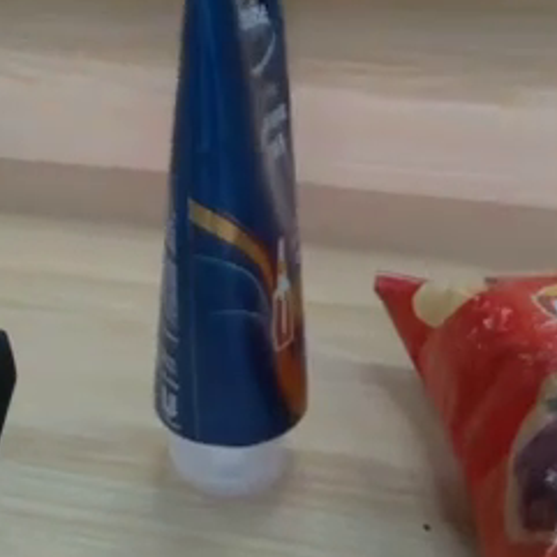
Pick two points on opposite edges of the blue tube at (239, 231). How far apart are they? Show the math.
Actual size ≈ 3.9 cm
Opposite edges: (165, 231), (296, 231)
Size in pixels = 296 - 165 = 131 px
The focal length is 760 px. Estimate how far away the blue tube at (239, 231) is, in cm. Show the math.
Distance from the camera = focal length × actual size / size in pixels = 760 × 3.9 / 131 = 22.6 cm
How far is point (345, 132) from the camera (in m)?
0.563
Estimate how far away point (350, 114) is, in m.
0.554
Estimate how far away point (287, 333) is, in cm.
24.3
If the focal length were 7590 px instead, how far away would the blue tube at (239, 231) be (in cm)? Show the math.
Distance from the camera = focal length × actual size / size in pixels = 7590 × 3.9 / 131 = 226.0 cm
